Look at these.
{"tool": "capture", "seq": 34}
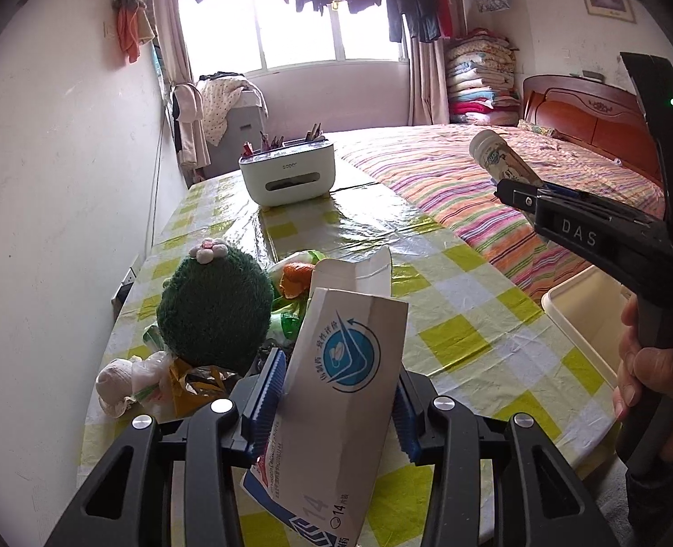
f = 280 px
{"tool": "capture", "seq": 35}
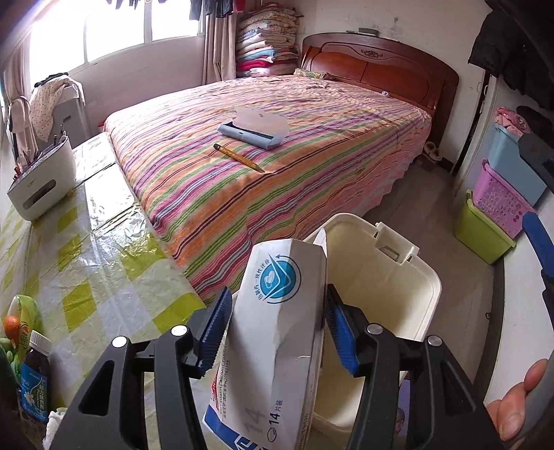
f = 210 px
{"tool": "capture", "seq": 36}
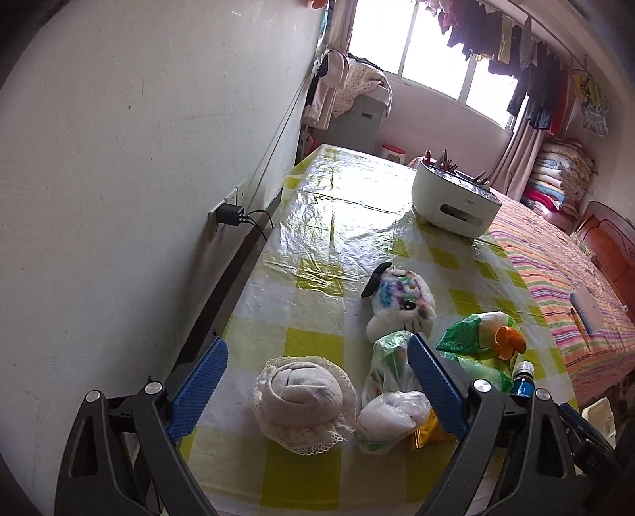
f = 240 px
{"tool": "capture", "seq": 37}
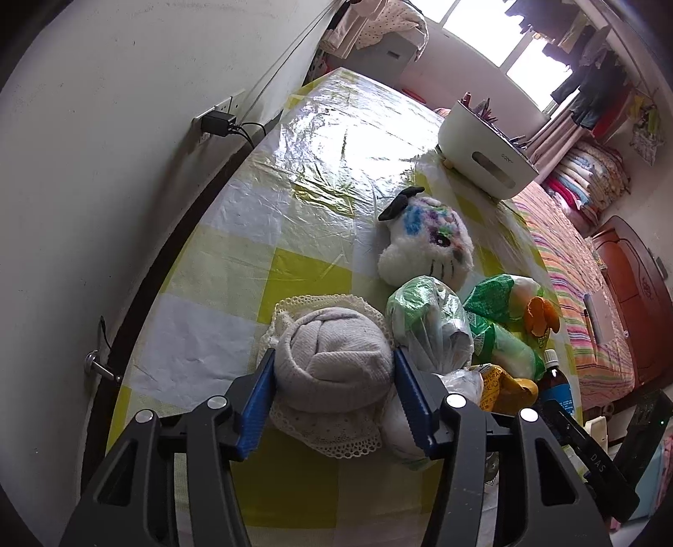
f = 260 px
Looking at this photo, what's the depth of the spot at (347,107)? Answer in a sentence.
It's 396 millimetres away.

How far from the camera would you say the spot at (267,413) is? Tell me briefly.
83 millimetres, roughly.

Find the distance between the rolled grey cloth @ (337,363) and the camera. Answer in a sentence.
It's roughly 92 millimetres from the lens.

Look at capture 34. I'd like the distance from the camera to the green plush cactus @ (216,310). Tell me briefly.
Depth: 197 millimetres.

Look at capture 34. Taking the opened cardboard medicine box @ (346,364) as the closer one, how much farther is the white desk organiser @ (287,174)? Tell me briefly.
by 431 millimetres

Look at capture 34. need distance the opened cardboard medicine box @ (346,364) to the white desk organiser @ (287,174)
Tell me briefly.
Around 499 millimetres, point to point.

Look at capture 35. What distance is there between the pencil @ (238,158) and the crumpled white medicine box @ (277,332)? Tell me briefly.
Approximately 328 millimetres.

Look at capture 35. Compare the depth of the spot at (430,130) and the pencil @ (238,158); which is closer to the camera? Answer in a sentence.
That would be the pencil @ (238,158).

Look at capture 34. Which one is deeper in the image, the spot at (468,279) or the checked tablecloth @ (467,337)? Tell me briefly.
Looks like the spot at (468,279).

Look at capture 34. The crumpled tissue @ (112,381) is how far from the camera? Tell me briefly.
Maybe 191 millimetres.

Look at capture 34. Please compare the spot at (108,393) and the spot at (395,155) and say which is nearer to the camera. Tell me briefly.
The spot at (108,393), by the look of it.

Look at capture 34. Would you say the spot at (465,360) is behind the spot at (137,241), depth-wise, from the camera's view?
no

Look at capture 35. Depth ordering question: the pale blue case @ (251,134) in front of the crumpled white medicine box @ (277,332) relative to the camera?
no

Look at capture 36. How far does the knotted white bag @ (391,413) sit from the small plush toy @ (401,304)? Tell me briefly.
Straight line: 115 millimetres.

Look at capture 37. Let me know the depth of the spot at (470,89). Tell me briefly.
Around 1811 millimetres.

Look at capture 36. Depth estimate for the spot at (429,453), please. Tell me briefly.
Looks like 152 millimetres.

